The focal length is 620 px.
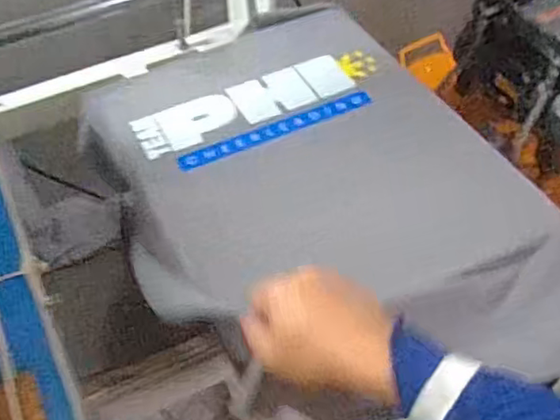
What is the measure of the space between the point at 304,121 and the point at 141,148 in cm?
21.1

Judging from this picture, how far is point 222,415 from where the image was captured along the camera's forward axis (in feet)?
3.798

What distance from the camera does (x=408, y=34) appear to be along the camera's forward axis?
178.2 cm

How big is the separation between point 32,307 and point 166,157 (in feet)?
0.847

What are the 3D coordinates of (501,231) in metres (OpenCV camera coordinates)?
(0.267, 0.027, 0.773)

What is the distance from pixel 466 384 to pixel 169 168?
18.45 inches

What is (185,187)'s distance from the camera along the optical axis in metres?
0.736

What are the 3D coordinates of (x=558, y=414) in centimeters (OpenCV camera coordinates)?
(16.0, 11.9, 36.7)

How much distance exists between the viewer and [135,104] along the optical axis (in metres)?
0.873

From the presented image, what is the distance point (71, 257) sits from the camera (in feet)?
2.502

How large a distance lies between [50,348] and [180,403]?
65.1cm

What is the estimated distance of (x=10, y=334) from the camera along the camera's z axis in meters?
0.546

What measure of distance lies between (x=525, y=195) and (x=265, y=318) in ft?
1.436

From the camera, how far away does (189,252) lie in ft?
2.268

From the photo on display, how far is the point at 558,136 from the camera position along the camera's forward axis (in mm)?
1156

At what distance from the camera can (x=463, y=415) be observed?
366 mm

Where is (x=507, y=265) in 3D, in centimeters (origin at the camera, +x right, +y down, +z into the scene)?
(22.8, 5.8, 64.2)
